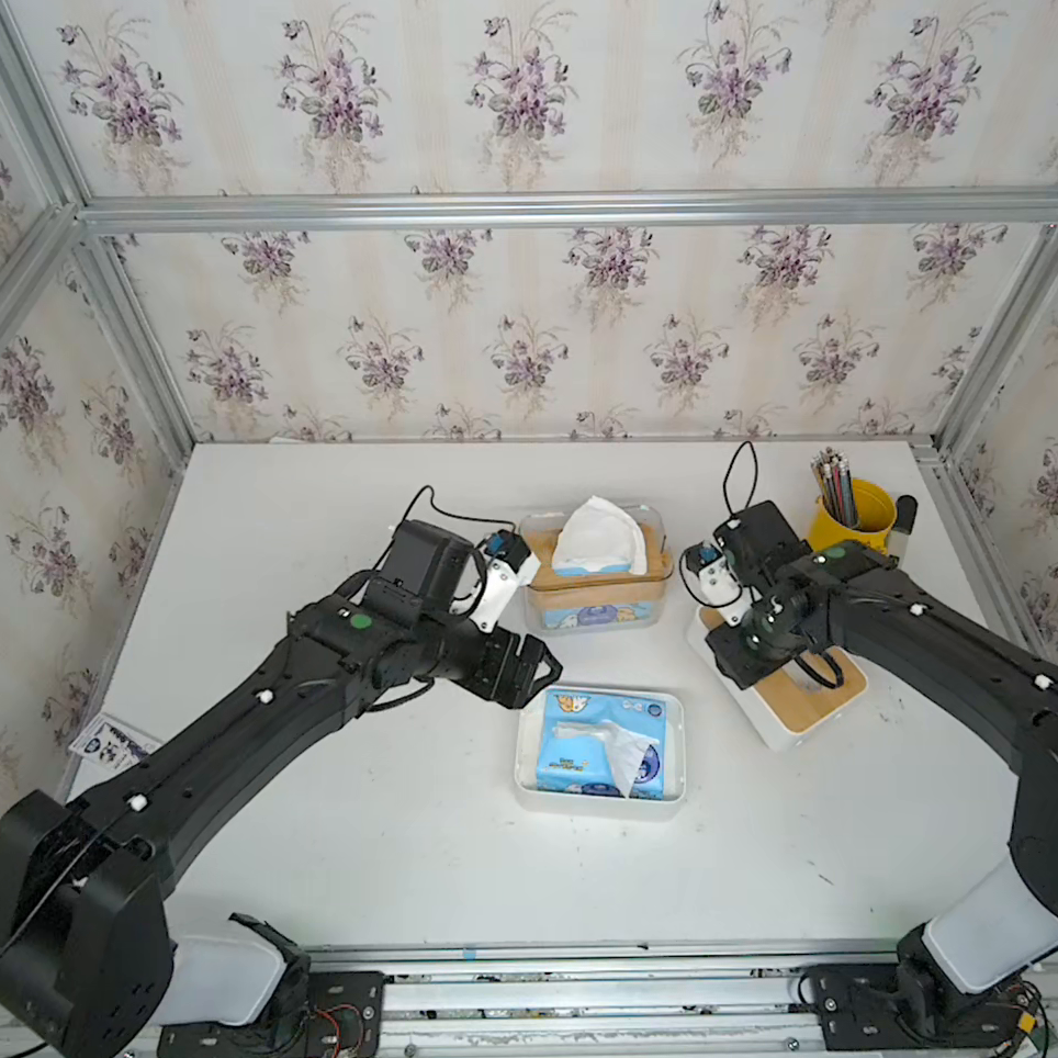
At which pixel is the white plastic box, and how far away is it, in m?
(581, 743), 0.849 m
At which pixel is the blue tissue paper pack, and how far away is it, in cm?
(599, 536), 98.4 cm
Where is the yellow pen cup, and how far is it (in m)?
(874, 513), 1.018 m
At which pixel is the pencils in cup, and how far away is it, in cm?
(832, 473), 96.9 cm
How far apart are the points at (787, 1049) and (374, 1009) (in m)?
0.38
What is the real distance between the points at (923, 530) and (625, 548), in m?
0.44
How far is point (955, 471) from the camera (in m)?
1.28
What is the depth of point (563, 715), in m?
0.87
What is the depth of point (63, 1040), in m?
0.41
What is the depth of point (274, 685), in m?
0.53
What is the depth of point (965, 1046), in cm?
72.8
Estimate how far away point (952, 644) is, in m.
0.54
